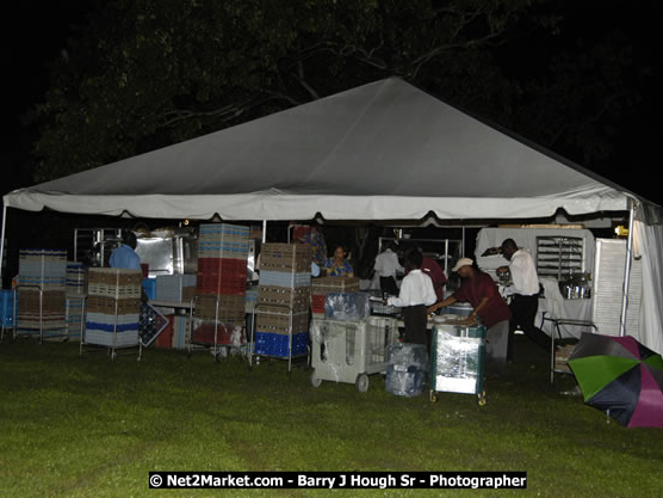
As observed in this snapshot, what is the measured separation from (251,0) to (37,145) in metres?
5.79

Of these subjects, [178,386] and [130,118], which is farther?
[130,118]

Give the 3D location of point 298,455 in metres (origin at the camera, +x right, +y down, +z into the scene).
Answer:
(-0.26, 1.64, 5.89)

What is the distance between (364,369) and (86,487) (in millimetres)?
4027

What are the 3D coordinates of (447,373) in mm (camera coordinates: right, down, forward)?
(1248, 1331, 7954)

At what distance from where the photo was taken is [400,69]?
17689mm

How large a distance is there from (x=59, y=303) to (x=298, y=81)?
9977mm

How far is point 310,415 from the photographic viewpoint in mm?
7350

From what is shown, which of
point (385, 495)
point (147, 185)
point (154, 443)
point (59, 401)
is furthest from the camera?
point (147, 185)

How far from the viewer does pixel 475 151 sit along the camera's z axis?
973 cm

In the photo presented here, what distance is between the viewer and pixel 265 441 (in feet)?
20.6

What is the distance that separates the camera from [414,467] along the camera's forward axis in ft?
18.7

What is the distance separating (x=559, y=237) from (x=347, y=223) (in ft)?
14.5

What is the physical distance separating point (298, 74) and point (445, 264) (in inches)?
262

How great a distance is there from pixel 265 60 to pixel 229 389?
8751 millimetres

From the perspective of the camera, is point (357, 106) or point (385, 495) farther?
point (357, 106)

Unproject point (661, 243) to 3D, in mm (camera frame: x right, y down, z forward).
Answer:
(4889, -88, 10965)

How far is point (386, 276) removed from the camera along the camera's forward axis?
51.2 feet

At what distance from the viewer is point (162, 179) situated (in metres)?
10.9

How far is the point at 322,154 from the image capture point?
10462 mm

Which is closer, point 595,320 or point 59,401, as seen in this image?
point 59,401

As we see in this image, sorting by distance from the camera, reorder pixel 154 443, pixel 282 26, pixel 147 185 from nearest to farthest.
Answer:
pixel 154 443
pixel 147 185
pixel 282 26

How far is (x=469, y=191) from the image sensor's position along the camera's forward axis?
28.7 feet
